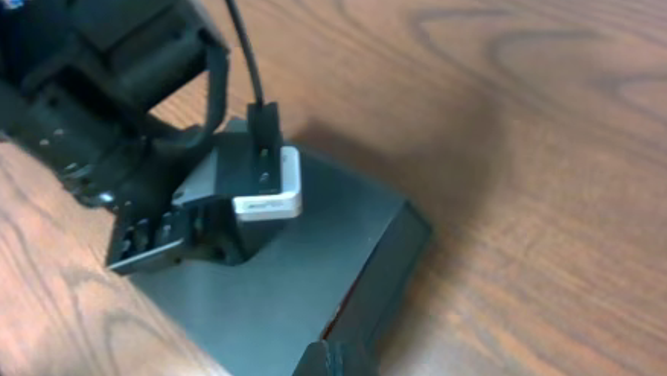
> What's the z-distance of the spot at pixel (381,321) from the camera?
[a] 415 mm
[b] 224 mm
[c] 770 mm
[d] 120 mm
[a]
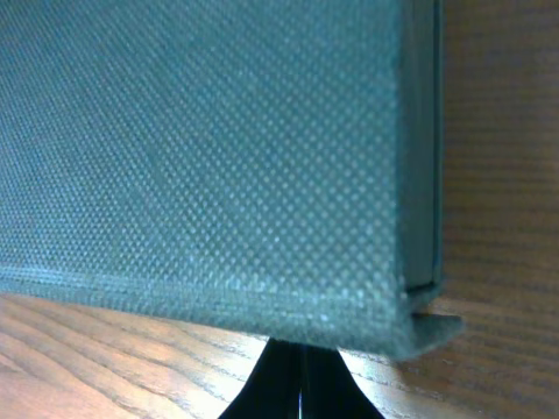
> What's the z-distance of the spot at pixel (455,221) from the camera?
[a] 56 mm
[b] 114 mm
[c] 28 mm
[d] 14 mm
[b]
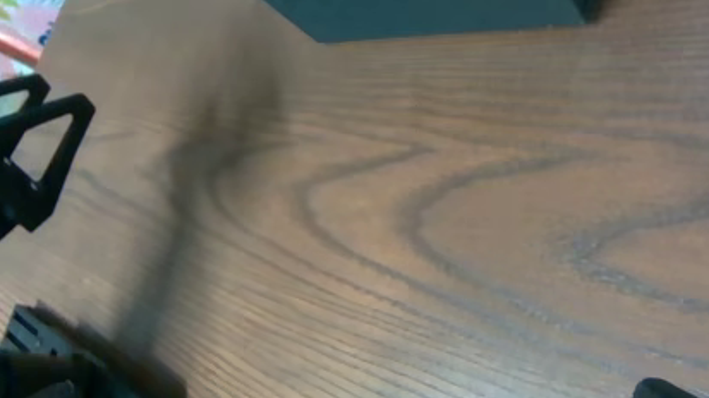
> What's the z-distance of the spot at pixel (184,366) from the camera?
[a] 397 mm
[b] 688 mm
[a]
